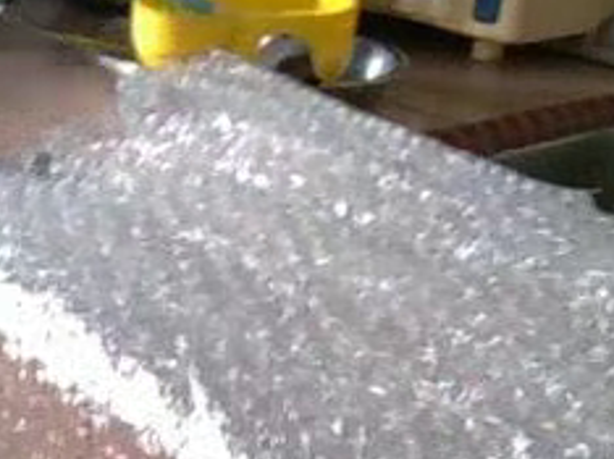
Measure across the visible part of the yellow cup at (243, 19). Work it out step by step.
Actual size ~ 10.2 cm
Endpoints: (131, 11), (354, 27)
Size in the image = sqrt((354 - 131)**2 + (27 - 11)**2) = 224 px
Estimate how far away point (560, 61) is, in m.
0.667
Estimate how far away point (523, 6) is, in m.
0.606
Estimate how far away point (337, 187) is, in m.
0.344
